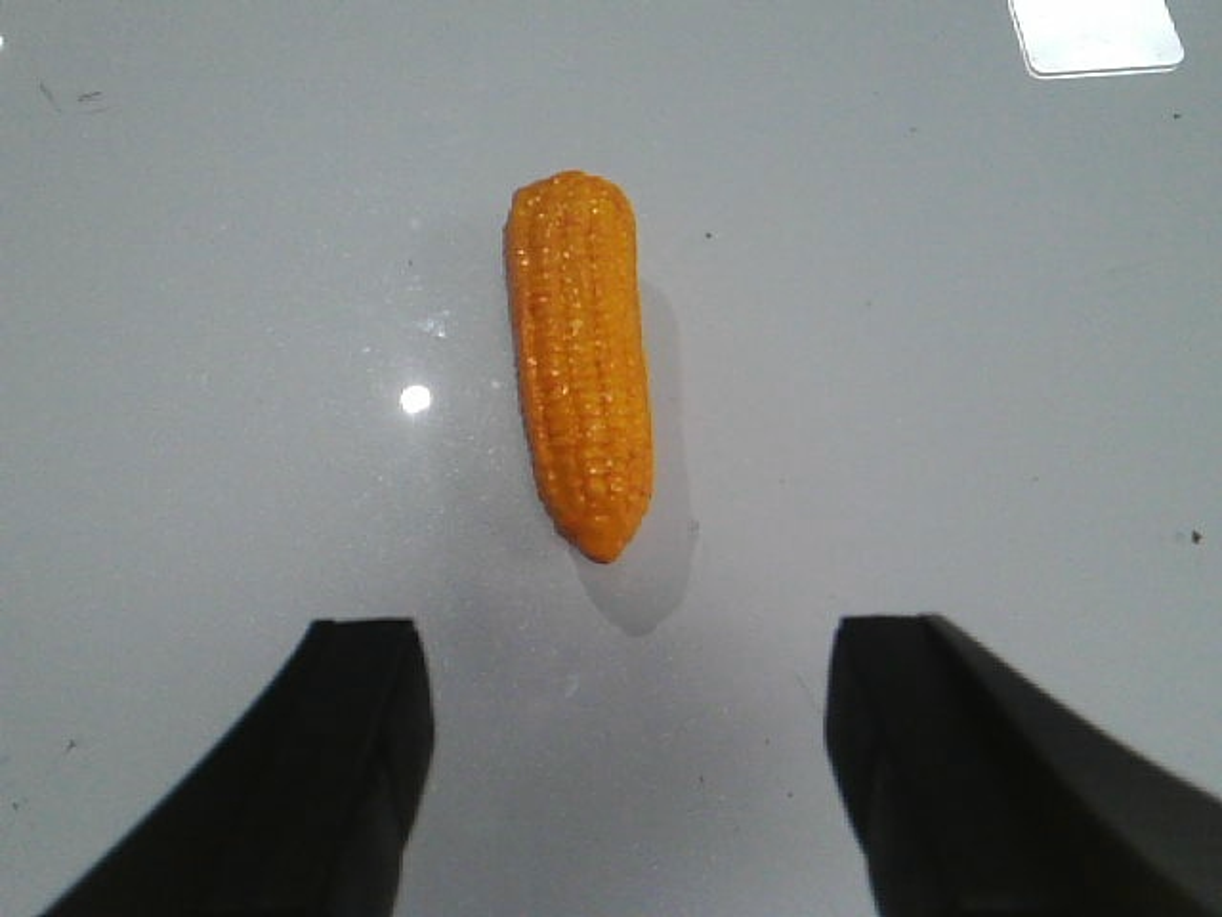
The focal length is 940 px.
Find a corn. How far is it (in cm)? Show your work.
Position in the image: (569, 230)
Opposite edges: (564, 172), (596, 561)
Size in the image = √((596 − 564)² + (561 − 172)²) = 390 px
True size ≈ 13.0 cm
Depth = focal length × true size ÷ size in the image = 940 × 13.0 ÷ 390 = 31.3 cm
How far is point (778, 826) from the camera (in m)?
0.258
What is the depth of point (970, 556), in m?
0.289
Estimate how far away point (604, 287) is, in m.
0.294
